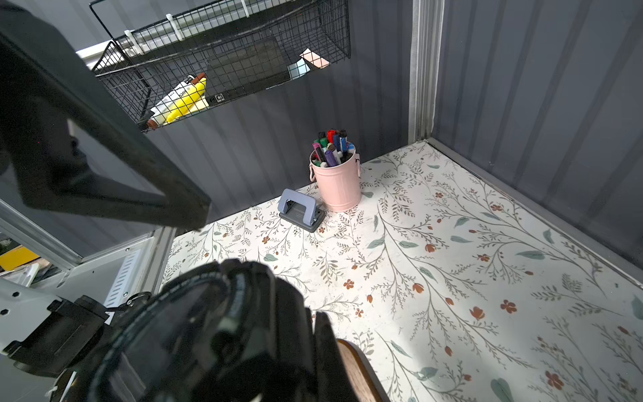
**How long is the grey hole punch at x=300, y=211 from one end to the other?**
Around 0.111 m

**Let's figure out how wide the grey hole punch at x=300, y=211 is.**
Around 0.068 m

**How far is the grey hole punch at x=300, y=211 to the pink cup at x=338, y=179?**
Around 0.120 m

